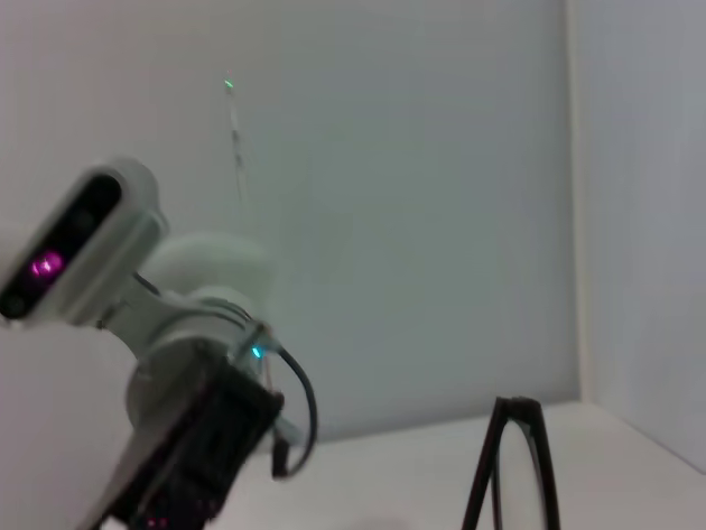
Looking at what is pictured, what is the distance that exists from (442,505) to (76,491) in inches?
16.37

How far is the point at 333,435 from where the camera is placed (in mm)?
832

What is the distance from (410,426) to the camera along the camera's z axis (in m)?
0.849

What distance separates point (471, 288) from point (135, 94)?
0.439 m

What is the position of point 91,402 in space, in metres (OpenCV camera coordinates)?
(-0.290, 0.153, 0.761)

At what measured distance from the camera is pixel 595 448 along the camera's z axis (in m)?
0.748

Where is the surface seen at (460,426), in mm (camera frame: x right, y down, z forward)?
(133, 201, 845)

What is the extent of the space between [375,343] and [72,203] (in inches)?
21.42

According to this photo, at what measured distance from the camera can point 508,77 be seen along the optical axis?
778 mm

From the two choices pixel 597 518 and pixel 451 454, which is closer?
pixel 597 518

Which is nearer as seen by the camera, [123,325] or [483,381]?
[123,325]

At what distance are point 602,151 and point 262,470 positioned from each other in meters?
0.534

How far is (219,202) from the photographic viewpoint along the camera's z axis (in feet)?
2.456

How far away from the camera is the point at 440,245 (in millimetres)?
808

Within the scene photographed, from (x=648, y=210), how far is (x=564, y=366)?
0.248 m

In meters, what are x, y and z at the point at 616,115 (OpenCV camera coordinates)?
(0.290, -0.164, 0.751)

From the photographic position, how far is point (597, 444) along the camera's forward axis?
2.493 feet

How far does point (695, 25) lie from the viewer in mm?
616

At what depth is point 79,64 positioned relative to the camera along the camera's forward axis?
0.696m

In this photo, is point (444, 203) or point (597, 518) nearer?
point (597, 518)

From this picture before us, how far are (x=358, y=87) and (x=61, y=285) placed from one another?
49.8cm

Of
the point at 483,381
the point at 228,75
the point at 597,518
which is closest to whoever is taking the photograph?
the point at 597,518

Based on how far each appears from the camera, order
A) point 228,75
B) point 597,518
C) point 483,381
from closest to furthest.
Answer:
point 597,518 → point 228,75 → point 483,381
